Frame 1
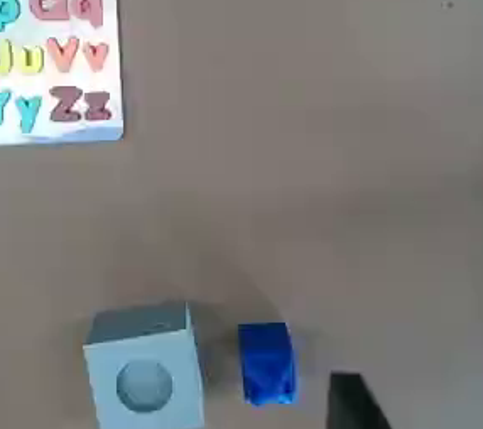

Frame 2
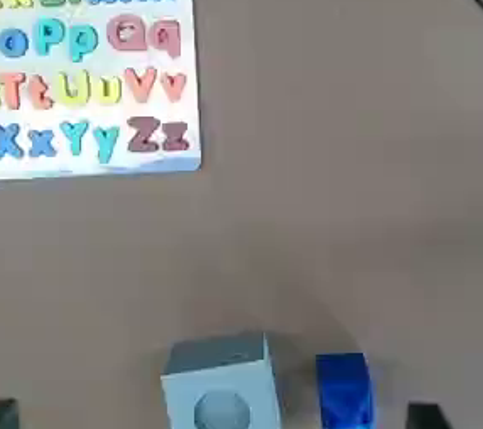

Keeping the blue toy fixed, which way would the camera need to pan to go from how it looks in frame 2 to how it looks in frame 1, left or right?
right

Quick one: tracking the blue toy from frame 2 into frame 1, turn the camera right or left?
left

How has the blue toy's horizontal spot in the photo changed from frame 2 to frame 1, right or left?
left

